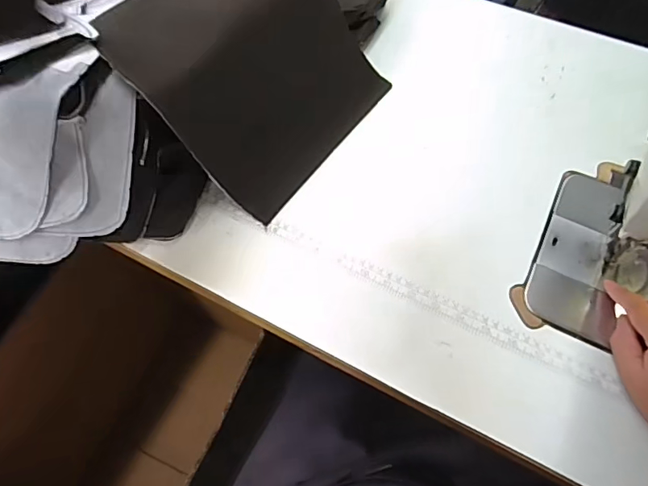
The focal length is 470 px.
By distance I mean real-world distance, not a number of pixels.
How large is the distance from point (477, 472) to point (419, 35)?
1.779ft

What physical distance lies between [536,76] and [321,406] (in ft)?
1.58

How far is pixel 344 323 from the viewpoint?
0.51 meters

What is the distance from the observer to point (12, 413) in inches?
29.16

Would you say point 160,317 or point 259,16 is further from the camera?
point 160,317

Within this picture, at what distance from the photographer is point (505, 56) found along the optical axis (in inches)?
23.16

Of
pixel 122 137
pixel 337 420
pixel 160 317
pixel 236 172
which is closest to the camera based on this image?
pixel 122 137

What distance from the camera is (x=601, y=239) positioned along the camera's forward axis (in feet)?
1.54

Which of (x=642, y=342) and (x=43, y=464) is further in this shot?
(x=43, y=464)

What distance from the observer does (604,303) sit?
0.45 metres

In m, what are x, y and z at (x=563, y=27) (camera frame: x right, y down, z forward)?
(0.287, -0.258, 0.550)

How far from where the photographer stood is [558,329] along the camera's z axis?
44.3 cm

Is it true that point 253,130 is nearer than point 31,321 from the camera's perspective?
Yes

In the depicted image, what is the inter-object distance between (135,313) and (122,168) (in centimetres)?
55.1

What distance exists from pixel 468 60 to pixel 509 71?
2.20 inches

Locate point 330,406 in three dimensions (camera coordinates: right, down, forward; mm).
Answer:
(7, 194, 566)

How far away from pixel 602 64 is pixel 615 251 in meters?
0.22

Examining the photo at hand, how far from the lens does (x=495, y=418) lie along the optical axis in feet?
1.37

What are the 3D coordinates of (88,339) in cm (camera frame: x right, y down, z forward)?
(-42.0, 17.2, 84.6)

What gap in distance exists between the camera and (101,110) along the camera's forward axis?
43.2 cm

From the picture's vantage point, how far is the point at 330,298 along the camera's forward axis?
0.52 m

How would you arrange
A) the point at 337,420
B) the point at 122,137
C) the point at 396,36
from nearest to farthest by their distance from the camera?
the point at 122,137 < the point at 337,420 < the point at 396,36

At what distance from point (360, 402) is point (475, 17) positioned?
0.51 metres
